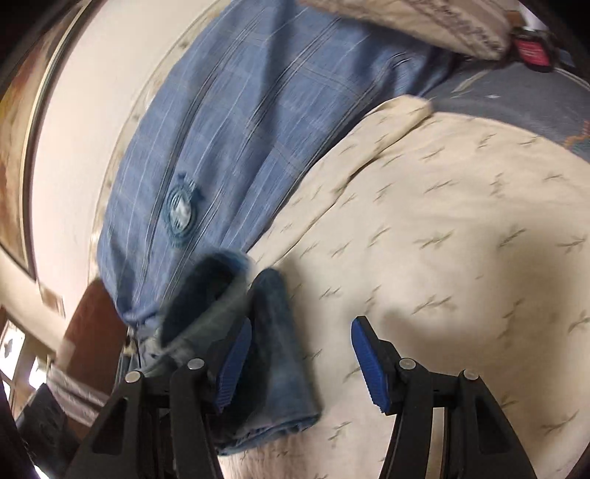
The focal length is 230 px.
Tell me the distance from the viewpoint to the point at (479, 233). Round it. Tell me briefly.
Roughly 11 cm from the viewpoint.
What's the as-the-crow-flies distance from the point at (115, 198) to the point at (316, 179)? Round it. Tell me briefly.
It comes to 55 cm.
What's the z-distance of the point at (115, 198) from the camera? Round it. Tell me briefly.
Close to 45 cm.
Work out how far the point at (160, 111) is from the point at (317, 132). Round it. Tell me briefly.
roughly 36 cm
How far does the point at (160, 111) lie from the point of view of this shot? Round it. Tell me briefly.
Maybe 35 cm.
